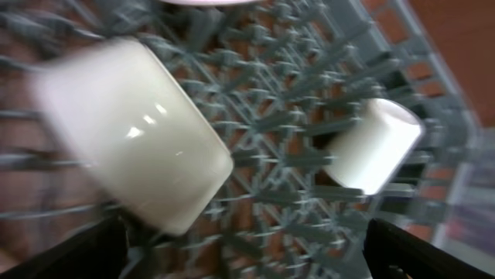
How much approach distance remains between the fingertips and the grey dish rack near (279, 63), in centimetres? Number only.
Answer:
23.9
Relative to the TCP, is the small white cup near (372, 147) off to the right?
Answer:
Yes.
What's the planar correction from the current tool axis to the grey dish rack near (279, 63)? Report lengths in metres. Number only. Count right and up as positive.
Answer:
[0.039, 0.028]
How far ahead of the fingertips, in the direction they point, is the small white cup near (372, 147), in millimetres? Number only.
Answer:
141
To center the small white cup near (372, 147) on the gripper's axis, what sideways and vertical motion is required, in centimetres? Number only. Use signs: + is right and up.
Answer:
[11.9, -3.5]
